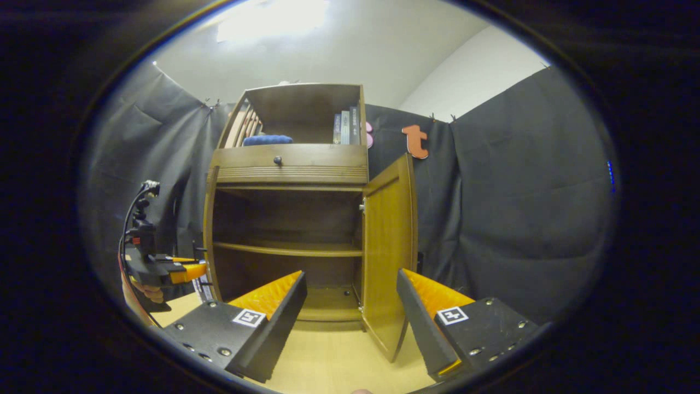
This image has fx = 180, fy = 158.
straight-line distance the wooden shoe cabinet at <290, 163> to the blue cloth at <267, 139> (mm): 153
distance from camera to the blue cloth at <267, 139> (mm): 532
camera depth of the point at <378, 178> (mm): 407
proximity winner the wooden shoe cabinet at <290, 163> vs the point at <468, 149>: wooden shoe cabinet at <290, 163>
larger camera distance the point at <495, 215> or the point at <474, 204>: point at <474, 204>
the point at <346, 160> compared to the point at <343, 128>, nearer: point at <346, 160>
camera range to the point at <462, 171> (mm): 1007
